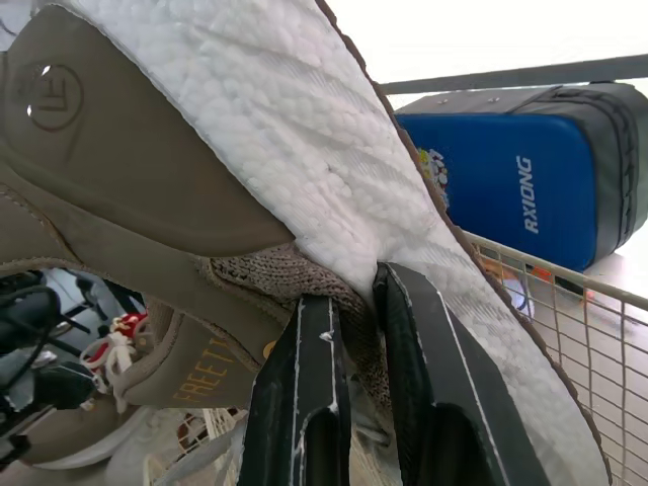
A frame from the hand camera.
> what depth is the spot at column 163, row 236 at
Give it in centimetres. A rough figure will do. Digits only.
9
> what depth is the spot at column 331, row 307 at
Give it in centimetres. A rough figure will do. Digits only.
8
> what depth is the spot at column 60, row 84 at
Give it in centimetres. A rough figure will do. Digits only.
9
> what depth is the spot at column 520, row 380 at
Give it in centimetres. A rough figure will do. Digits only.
11
